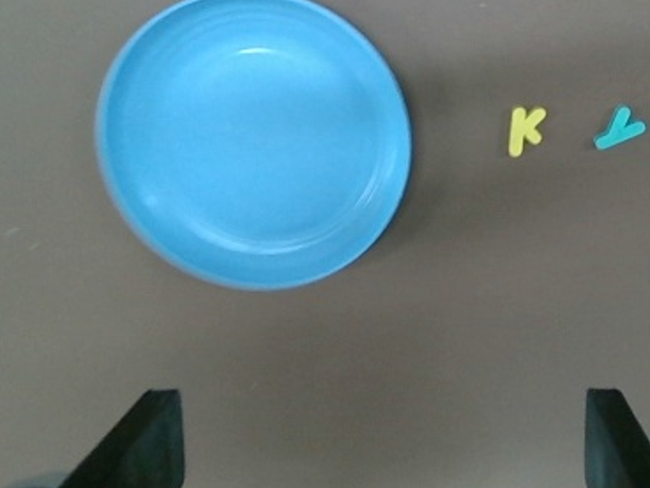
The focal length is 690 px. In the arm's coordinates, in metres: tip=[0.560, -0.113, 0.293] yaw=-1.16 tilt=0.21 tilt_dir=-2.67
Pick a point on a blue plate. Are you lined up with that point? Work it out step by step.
Blue plate: pixel (253, 133)
Going straight down, the gripper lands at: (406, 115)
Offset right in the image ≈ -0.101 m
Offset up in the image ≈ -0.015 m
Image right, in the arm's axes = (cos(yaw), sin(yaw)) = (cos(-1.16), sin(-1.16)) = (0.399, -0.917)
Image up, in the arm's axes = (-sin(yaw), cos(yaw)) = (0.917, 0.399)
Move = offset right · image right + offset up · image up = -0.101 · (0.399, -0.917) + (-0.015) · (0.917, 0.399) = (-0.054, 0.087) m
New position = tip + move = (0.560, -0.113) + (-0.054, 0.087) = (0.506, -0.026) m
Length of the move = √((-0.054)² + 0.087²) = 0.102 m
Lined up (within 0.02 m)? 0.102 ≥ 0.02, so no
